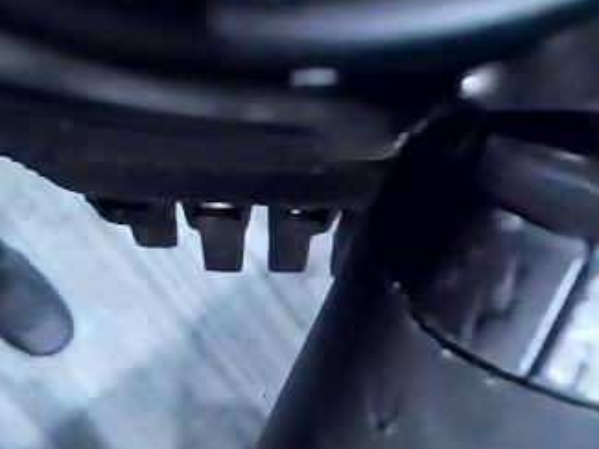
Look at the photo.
Is the spot at pixel (504,300) at less than 0.02 meters from the camera? Reply YES or NO.
=> NO
I wonder if the spot at pixel (41,304) is further away from the camera than the spot at pixel (59,137). Reply YES or NO.
=> YES
Find the real distance, not the image one, between the spot at pixel (561,345) and the spot at pixel (41,304). A rough figure will do. Use a full sentence.
=> The distance of the spot at pixel (561,345) from the spot at pixel (41,304) is about 0.61 meters.
What depth would a depth sensor at the camera report for the spot at pixel (345,2)? A rough figure will do. Use a full sentence.
=> The spot at pixel (345,2) lies at roughly 0.05 meters from the camera.
